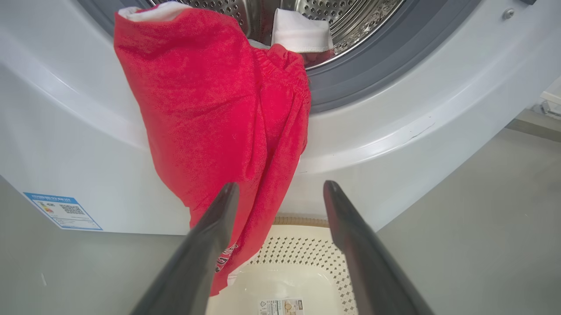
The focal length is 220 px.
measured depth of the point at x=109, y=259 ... 14.7 inches.
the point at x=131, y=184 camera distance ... 10.7 inches.
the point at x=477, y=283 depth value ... 19.2 inches.
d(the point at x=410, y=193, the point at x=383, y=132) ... 5.9 inches.
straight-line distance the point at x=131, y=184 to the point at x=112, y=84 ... 5.5 inches.
